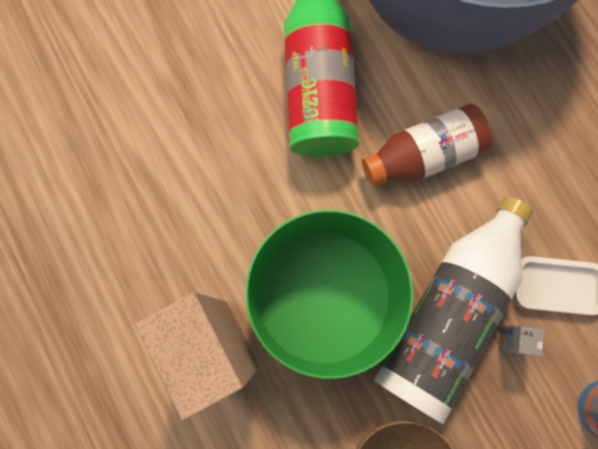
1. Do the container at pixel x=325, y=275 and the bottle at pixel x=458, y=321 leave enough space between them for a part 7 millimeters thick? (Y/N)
Y
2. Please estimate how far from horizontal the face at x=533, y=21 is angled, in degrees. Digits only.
87
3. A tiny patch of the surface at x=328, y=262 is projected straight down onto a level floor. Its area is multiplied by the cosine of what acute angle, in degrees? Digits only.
0
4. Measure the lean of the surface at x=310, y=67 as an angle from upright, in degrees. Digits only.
72
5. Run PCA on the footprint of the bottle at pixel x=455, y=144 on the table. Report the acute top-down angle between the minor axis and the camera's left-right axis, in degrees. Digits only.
63
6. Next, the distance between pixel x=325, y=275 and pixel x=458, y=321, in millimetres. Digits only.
133
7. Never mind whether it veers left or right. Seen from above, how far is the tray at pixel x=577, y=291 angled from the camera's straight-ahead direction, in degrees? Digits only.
88
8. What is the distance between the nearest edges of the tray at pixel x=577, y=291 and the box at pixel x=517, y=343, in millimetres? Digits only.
20
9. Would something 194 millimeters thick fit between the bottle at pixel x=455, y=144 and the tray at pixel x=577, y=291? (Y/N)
N
